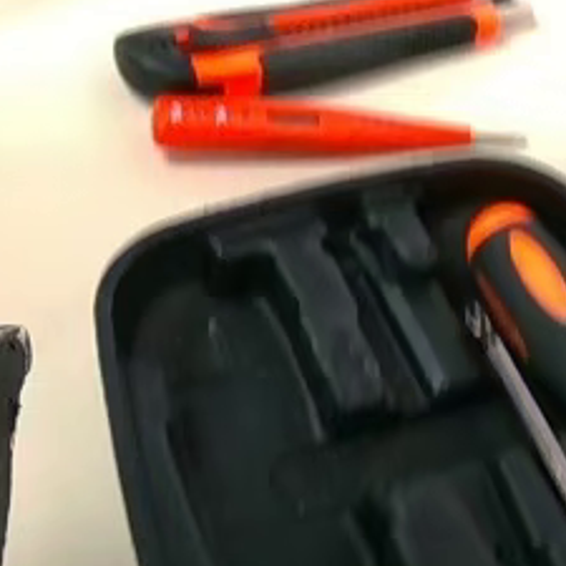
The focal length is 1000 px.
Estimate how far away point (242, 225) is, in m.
0.26
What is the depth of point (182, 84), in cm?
31.8
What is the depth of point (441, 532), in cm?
21.3
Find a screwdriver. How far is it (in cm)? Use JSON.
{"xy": [237, 124], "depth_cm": 30.5}
